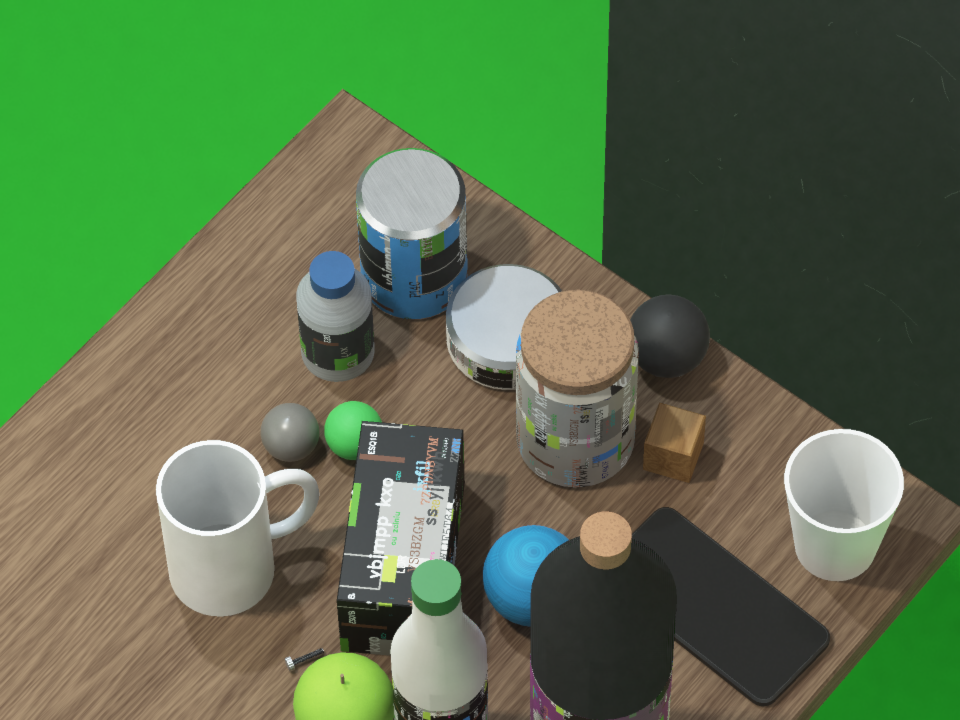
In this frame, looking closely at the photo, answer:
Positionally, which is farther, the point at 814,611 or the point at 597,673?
the point at 814,611

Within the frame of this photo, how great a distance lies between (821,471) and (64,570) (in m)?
0.508

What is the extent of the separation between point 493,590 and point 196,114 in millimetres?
1190

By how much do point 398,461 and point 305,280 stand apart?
0.493ft

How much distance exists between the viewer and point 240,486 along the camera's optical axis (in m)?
2.730

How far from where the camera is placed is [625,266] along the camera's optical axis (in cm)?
362.9

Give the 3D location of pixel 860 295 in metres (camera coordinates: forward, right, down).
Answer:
(3.384, 0.310, -0.053)

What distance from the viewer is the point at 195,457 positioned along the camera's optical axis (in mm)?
2700

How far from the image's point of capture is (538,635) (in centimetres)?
249.4

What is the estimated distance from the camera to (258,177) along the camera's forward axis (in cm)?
293.1

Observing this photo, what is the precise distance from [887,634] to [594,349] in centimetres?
90.1

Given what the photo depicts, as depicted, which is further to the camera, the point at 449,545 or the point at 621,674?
the point at 449,545

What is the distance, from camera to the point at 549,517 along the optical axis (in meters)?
2.787

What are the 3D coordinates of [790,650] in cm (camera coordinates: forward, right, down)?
(272.4, 20.4, 19.1)

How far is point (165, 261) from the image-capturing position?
3.723m

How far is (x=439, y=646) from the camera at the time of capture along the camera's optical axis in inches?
99.99

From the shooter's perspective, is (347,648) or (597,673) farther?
(347,648)
